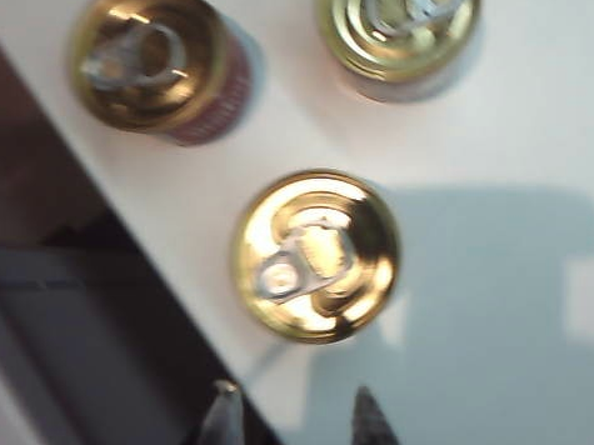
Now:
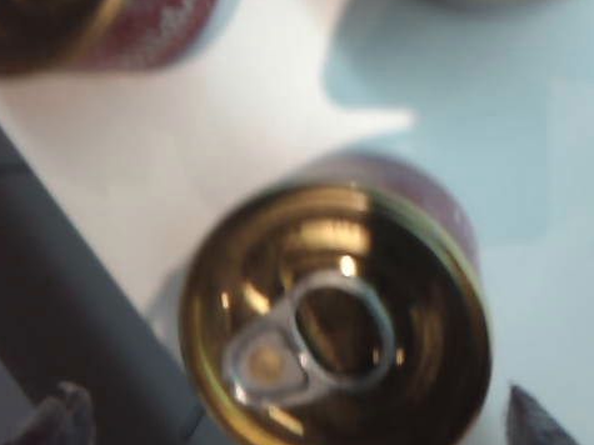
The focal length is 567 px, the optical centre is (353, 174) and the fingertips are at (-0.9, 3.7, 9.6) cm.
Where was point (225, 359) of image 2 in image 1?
[256, 278]
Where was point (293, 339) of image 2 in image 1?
[297, 260]
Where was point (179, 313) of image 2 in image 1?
[229, 253]
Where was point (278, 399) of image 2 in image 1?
[287, 297]
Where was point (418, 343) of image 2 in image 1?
[369, 256]
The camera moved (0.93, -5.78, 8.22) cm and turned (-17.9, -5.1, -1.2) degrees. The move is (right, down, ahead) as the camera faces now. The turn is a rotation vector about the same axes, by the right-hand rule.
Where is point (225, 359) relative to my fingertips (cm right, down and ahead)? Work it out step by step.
Same point in image 1: (256, 278)
Lens distortion: small
Without the rotation = (256, 278) rotated by (17.9, 5.1, 1.2) degrees = (308, 98)
Shift in y = 98 - 359 = -261 px
Pixels from centre = 98 - 174 = -76 px
Depth = (focal length × move down - pixels from centre × move ahead) / shift = (567 × (-5.78) - (-76) × 8.22) / (-261) = (-3277.26 - (-624.72)) / (-261) = -2652.54 / (-261) = 10.2 cm
Right of the camera = (x - centre x) × depth / focal length = (225 - 353) × 10.2 / 567 = -2.3 cm
Down from the camera = (y - centre y) × depth / focal length = (359 - 174) × 10.2 / 567 = 3.3 cm
From the fingertips = (right, down, depth) - fingertips = (-2.3, 3.3, 10.2) - (-0.9, 3.7, 9.6) = (-1.4, -0.4, 0.6) cm
Between the fingers? maybe
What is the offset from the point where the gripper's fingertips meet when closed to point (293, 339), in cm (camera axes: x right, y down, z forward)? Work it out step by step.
Same point in image 1: (297, 260)
Lens distortion: small
Without the rotation = (297, 260) rotated by (17.9, 5.1, 1.2) degrees = (348, 81)
Shift in y = 81 - 339 = -258 px
Pixels from centre = 81 - 174 = -93 px
Depth = (focal length × move down - pixels from centre × move ahead) / shift = (567 × (-5.78) - (-93) × 8.22) / (-258) = (-3277.26 - (-764.46)) / (-258) = -2512.8 / (-258) = 9.7 cm
Right of the camera = (x - centre x) × depth / focal length = (293 - 353) × 9.7 / 567 = -1.0 cm
Down from the camera = (y - centre y) × depth / focal length = (339 - 174) × 9.7 / 567 = 2.8 cm
From the fingertips = (right, down, depth) - fingertips = (-1.0, 2.8, 9.7) - (-0.9, 3.7, 9.6) = (-0.1, -0.9, 0.1) cm
Between the fingers? maybe
